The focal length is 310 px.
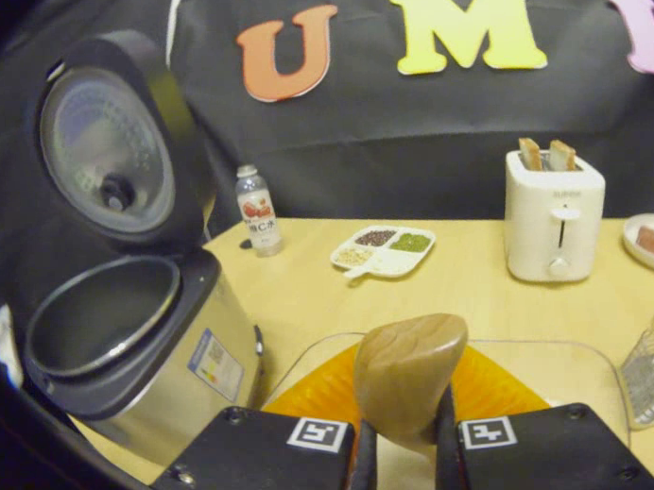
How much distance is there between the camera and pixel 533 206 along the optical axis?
0.988 feet

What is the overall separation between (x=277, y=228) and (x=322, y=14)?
65.3 cm

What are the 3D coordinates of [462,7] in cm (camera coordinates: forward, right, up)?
(46.5, 28.0, 65.7)

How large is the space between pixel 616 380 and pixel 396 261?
37.7cm

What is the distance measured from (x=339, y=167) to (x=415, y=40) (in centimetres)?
42.6

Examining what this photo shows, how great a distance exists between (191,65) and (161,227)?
35.03 inches

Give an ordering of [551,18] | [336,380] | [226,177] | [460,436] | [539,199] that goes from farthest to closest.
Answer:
[226,177] > [551,18] > [539,199] > [336,380] > [460,436]

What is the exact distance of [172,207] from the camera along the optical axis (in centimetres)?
24.0

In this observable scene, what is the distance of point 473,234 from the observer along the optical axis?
1.746ft

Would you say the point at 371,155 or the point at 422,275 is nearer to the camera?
the point at 422,275

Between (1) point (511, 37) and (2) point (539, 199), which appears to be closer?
(2) point (539, 199)

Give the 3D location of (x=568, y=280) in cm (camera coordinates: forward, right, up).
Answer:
(32.4, 32.7, -6.7)

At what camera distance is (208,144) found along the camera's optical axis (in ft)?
2.935

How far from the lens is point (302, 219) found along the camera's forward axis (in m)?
0.803

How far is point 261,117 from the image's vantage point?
2.597 feet

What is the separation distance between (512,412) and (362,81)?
2.580 feet

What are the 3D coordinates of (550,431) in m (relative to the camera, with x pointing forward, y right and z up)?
(0.050, 0.053, -0.060)

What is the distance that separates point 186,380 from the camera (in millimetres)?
168

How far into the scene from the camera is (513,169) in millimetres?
339

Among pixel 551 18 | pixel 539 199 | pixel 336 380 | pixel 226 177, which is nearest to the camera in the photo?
pixel 336 380

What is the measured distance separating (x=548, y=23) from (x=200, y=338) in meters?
0.895

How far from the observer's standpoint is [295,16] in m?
0.620

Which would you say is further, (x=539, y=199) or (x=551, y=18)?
(x=551, y=18)
